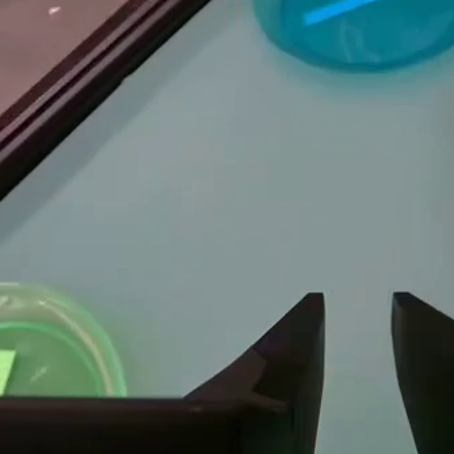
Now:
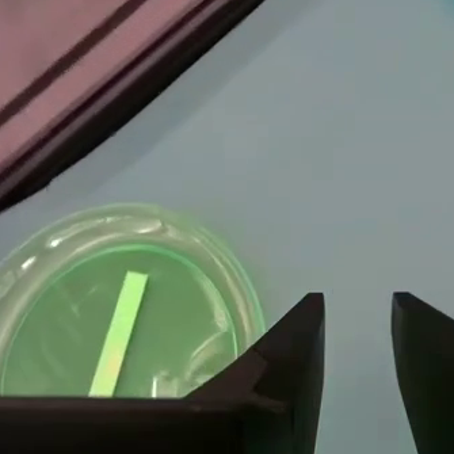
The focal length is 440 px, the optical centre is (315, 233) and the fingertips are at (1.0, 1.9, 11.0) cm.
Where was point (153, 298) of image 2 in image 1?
[20, 375]
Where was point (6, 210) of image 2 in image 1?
out of view
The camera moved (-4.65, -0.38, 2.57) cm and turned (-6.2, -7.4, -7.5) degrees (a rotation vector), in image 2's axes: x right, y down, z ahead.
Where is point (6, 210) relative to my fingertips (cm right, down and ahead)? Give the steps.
In image 1: out of view, so can't triangulate
Depth ~ 25.4 cm
Right of the camera ~ -18.1 cm
Down from the camera ~ -1.3 cm
Offset = (right, down, depth) - fingertips = (-18.1, -1.3, 25.4) - (1.0, 1.9, 11.0) = (-19.1, -3.2, 14.4) cm
Between the fingers? no
